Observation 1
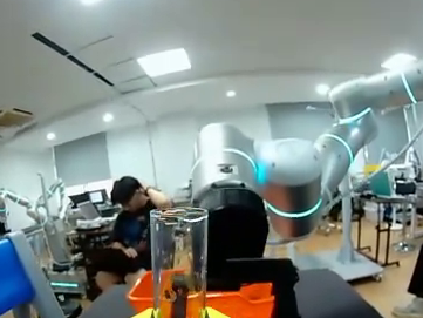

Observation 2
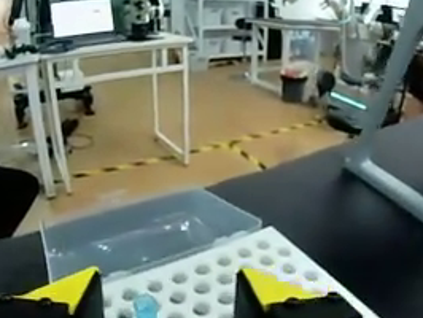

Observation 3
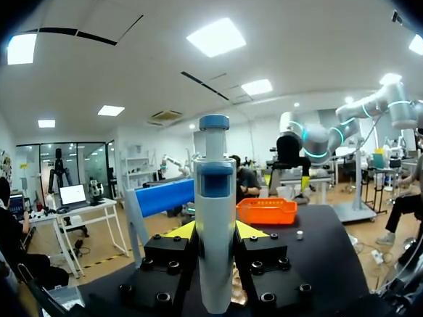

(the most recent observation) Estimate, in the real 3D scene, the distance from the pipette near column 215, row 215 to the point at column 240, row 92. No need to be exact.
3.7 meters

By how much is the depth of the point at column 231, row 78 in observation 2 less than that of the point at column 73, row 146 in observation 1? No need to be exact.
1.5 meters

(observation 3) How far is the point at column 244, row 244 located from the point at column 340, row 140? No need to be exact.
0.7 meters

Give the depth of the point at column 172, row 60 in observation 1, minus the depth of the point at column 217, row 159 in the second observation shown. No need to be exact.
0.9 meters

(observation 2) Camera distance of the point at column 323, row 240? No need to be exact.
0.3 meters

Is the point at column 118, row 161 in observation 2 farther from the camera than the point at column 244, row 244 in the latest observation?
yep

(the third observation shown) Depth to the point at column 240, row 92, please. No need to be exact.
3.4 meters

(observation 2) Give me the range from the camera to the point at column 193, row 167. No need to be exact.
2.0 meters

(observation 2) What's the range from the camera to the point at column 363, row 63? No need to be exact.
2.8 meters

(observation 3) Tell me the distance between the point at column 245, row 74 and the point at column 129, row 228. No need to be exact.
3.0 meters

